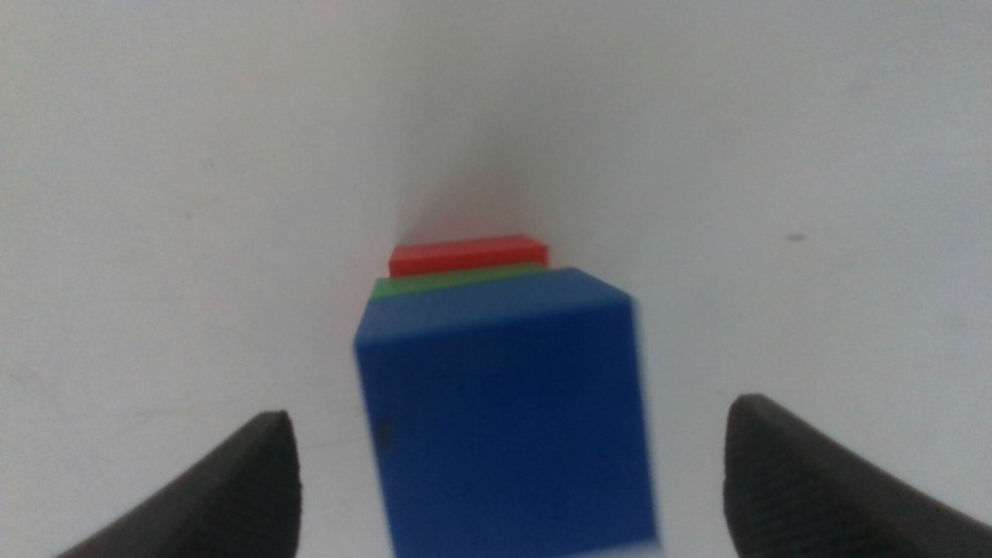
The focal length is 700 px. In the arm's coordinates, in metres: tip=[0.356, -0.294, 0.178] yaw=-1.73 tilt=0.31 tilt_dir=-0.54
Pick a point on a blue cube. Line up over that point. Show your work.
Blue cube: at (504, 409)
Going straight down, the gripper lands at: (497, 389)
Offset right in the image: about 0.002 m
Offset up in the image: about -0.005 m
Image right, in the arm's axes = (cos(yaw), sin(yaw)) = (cos(-1.73), sin(-1.73)) = (-0.159, -0.987)
Image up, in the arm's axes = (-sin(yaw), cos(yaw)) = (0.987, -0.159)
Move = offset right * image right + offset up * image up = 0.002 * (-0.159, -0.987) + (-0.005) * (0.987, -0.159) = (-0.005, -0.001) m
Goal = tip + move = (0.356, -0.294) + (-0.005, -0.001) = (0.351, -0.295) m
Distance to move = sqrt((-0.005)^2 + (-0.001)^2) = 0.005 m
Already lined up (within 0.02 m)? 0.005 < 0.02, so yes
